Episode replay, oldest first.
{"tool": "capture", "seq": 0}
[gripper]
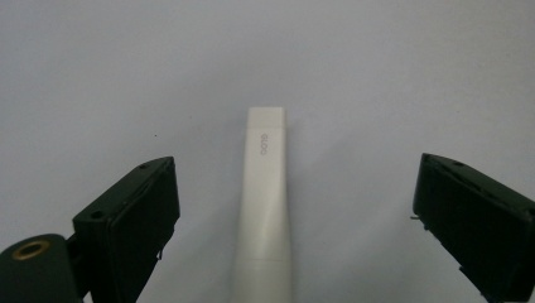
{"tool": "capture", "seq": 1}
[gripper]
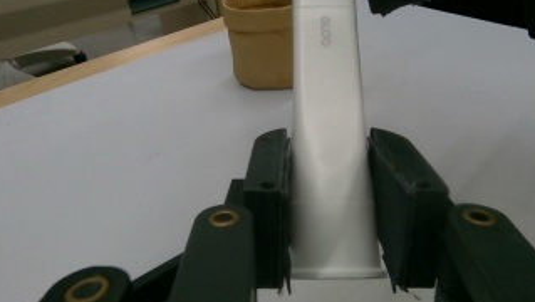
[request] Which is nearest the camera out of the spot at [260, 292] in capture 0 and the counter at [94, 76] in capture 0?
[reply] the spot at [260, 292] in capture 0
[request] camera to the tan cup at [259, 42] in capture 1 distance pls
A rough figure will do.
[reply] 0.31 m
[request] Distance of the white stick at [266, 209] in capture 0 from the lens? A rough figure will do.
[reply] 0.11 m
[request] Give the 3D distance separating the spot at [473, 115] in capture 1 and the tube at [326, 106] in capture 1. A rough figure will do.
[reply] 0.25 m
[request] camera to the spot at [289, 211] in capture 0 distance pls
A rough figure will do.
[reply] 0.14 m
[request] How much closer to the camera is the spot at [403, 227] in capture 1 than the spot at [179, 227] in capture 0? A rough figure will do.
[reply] 0.07 m
